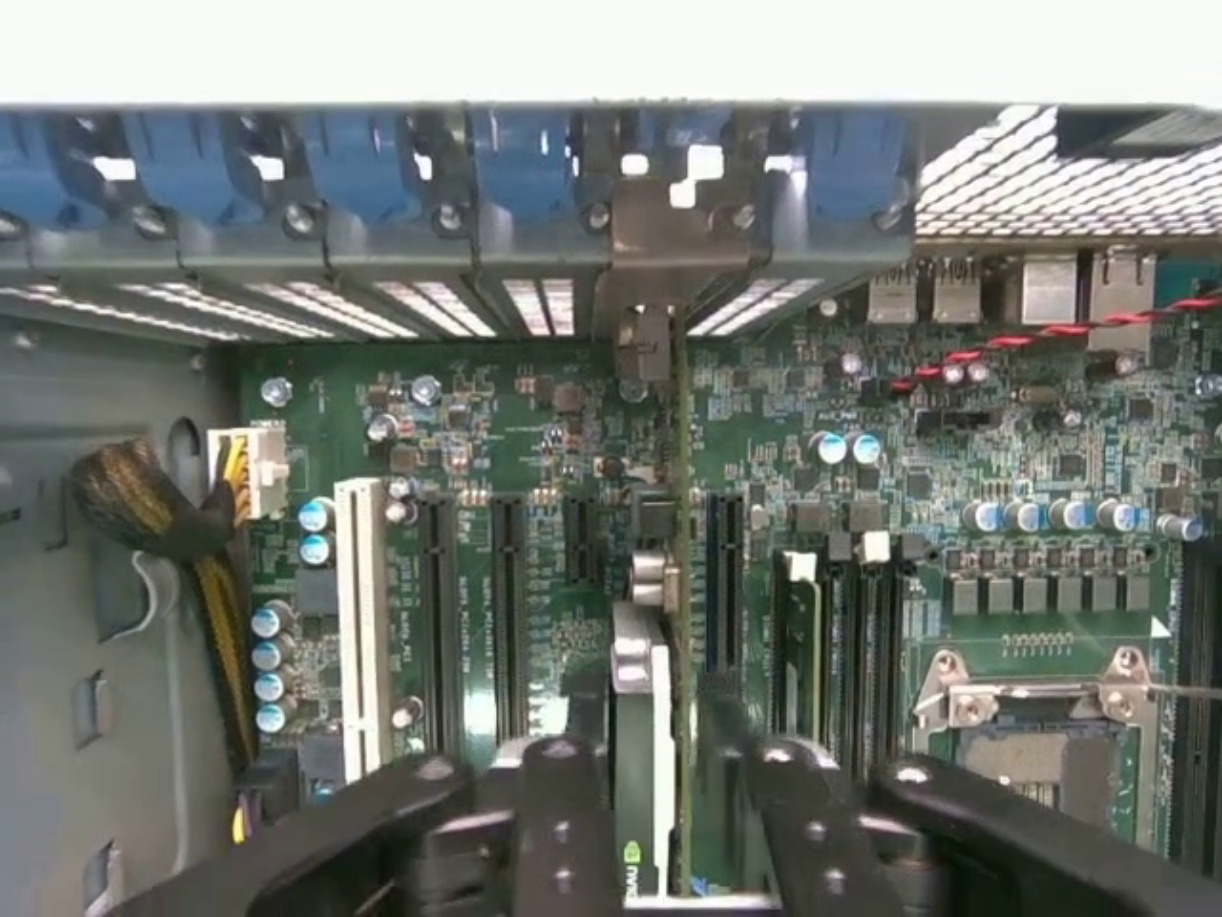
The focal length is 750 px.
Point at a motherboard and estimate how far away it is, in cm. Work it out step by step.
Pixel: (927, 530)
Opposite edges: (253, 632), (1182, 546)
Size in pixels = √((1182 − 253)² + (632 − 546)²) = 933 px
Physical size ≈ 27.2 cm
Distance = focal length × physical size / size in pixels = 750 × 27.2 / 933 = 21.9 cm
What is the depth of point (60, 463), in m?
0.148
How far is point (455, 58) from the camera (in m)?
0.062
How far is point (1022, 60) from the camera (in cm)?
6.4
